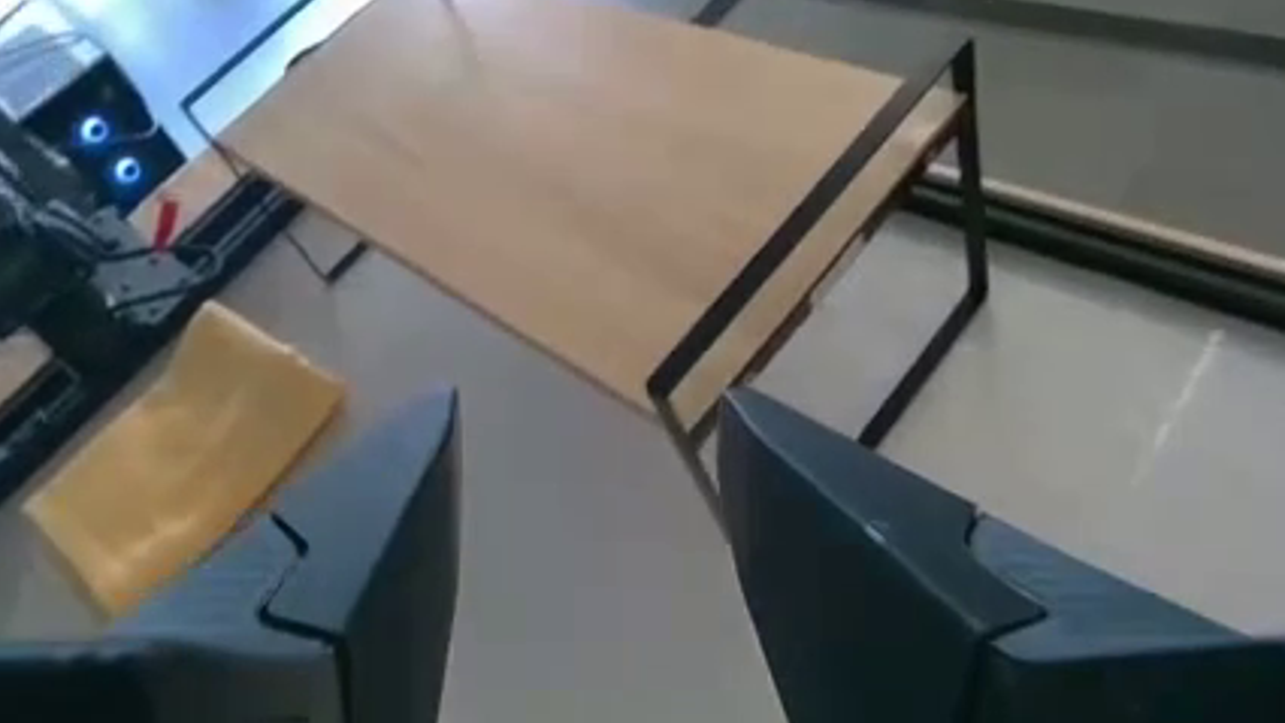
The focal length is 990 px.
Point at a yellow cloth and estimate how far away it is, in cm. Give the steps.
Position in the image: (195, 452)
Edges: (80, 572), (285, 345)
Apparent size = sqrt((285 - 80)^2 + (572 - 345)^2) = 306 px
Physical size: about 18.4 cm
Depth = focal length * physical size / apparent size = 990 * 18.4 / 306 = 59.5 cm
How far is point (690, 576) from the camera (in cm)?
49.1
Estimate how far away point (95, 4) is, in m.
3.763
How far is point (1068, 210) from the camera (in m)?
0.531
